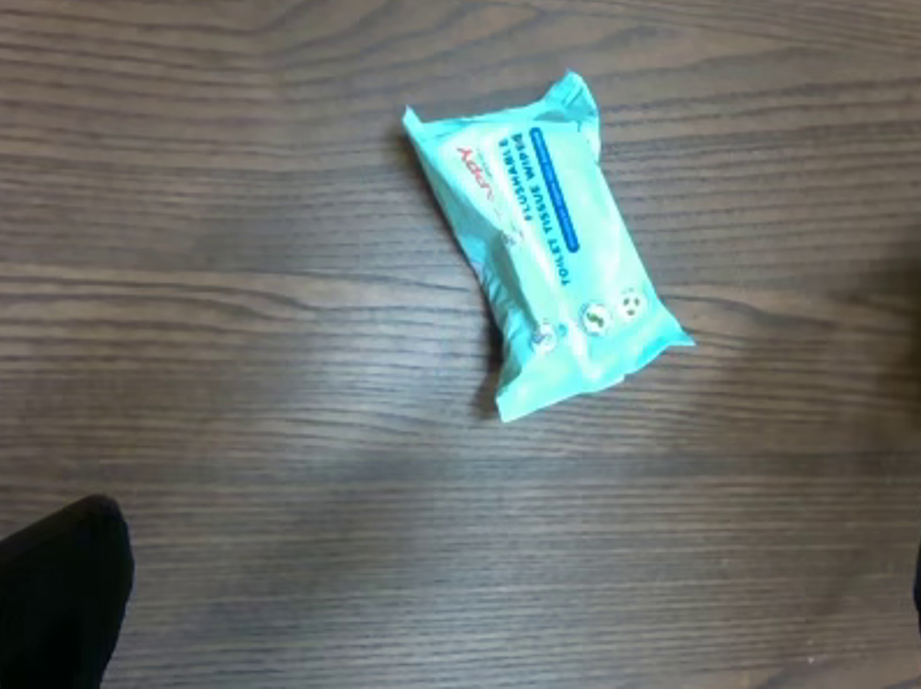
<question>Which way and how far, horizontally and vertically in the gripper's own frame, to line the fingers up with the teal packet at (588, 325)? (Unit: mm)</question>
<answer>30 mm to the right / 71 mm down.</answer>
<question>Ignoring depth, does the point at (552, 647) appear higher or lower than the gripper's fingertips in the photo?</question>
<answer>Lower.</answer>
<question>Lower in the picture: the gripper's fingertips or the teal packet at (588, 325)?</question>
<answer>The gripper's fingertips.</answer>
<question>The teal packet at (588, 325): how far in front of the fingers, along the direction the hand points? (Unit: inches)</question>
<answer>7.0 in.</answer>
